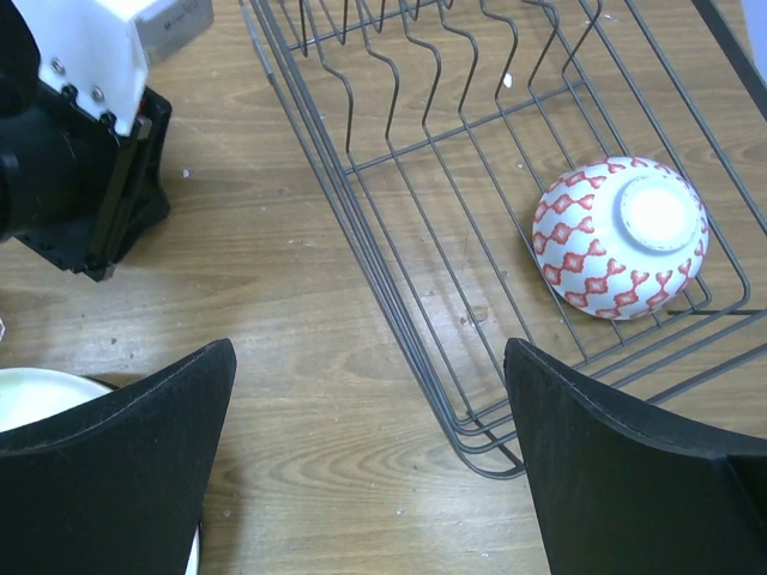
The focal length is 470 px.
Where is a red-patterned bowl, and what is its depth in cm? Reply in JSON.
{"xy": [621, 224], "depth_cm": 28.4}
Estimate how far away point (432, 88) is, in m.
0.380
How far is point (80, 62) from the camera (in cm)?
19.1
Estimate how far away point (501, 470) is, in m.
0.328
